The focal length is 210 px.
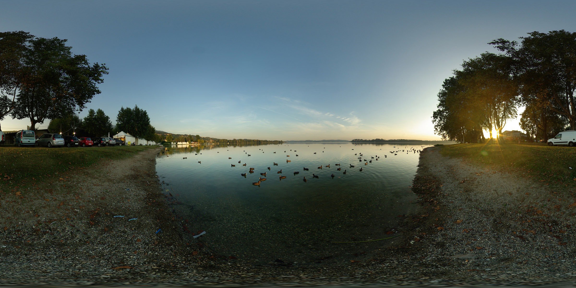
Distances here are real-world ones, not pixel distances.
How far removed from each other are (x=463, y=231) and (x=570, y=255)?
10.9ft

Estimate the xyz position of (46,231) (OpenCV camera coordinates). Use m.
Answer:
(-11.49, 4.18, 10.15)

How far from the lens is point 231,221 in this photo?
13734 mm

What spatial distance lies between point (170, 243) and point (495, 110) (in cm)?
5976

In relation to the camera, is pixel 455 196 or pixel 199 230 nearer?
pixel 199 230

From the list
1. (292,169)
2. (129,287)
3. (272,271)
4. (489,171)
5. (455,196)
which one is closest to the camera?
(129,287)

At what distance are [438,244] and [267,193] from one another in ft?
47.2

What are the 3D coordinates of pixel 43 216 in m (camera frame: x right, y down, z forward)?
(-12.78, 3.81, 11.16)

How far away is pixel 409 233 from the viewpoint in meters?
11.5

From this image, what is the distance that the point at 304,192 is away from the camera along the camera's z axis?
21328mm

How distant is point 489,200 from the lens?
46.7 ft

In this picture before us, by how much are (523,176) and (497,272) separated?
602 inches

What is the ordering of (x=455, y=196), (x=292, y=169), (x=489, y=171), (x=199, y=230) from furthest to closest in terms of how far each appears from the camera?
(x=292, y=169)
(x=489, y=171)
(x=455, y=196)
(x=199, y=230)

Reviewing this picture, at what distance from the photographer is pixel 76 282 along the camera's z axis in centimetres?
599

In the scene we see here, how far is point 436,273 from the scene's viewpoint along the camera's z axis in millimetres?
6871

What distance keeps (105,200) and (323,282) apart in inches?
626

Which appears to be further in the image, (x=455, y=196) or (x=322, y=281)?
(x=455, y=196)

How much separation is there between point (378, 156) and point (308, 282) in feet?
189

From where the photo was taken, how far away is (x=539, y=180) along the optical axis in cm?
1490

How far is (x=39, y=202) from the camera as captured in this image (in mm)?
12250

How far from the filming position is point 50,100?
3728 centimetres

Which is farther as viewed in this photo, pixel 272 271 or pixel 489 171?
pixel 489 171

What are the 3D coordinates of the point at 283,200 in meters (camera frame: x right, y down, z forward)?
(-0.36, 4.91, 18.52)
